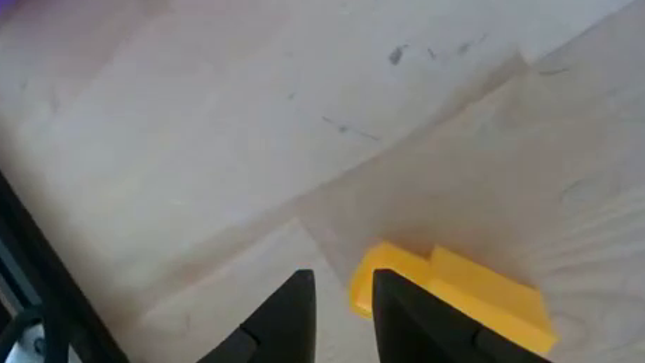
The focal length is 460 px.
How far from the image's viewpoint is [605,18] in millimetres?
135

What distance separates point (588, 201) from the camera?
147mm

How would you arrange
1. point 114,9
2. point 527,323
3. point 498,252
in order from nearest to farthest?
1. point 527,323
2. point 498,252
3. point 114,9

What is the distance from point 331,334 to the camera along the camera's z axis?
0.611 feet

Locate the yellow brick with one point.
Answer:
[456,297]

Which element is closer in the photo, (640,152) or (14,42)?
(640,152)

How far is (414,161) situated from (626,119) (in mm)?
62

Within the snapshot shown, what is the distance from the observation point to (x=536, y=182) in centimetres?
15.0

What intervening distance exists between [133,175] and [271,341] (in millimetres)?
154

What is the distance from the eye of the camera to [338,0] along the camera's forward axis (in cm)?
15.6

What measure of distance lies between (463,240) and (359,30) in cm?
8.1

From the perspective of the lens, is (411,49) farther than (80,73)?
No

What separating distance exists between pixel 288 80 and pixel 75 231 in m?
0.136

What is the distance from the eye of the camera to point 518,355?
64mm

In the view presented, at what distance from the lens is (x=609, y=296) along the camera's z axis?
0.151m

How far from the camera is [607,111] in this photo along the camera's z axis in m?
0.140

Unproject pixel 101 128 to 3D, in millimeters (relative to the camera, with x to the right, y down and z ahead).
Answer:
(-99, -24, 198)

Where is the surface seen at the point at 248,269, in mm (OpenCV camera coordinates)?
(-32, 38, 192)
